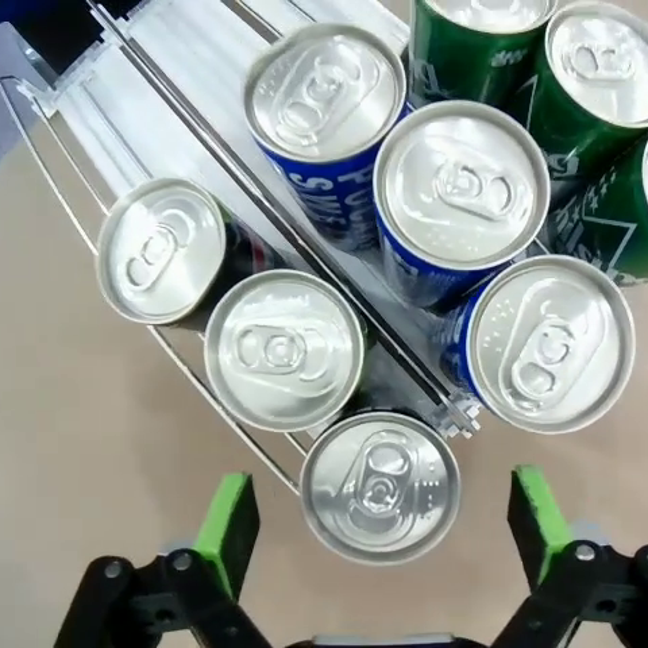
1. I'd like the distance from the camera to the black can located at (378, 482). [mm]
152 mm.
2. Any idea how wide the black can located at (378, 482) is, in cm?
5.2 cm.
